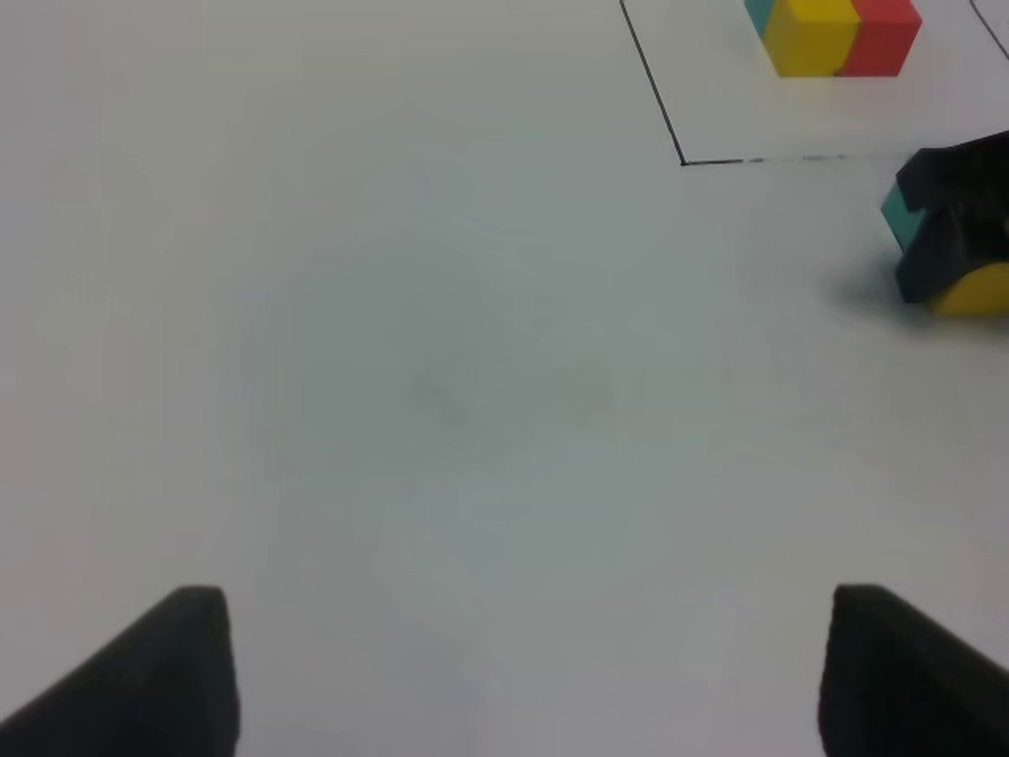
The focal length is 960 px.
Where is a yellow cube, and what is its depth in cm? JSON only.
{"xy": [811, 32], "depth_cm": 55.2}
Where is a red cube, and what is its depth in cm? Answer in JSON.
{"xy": [891, 22], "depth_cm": 55.1}
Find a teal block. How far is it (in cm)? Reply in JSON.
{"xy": [905, 221], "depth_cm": 45.6}
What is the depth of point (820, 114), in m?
0.56
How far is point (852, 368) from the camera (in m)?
0.44
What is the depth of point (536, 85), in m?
0.55
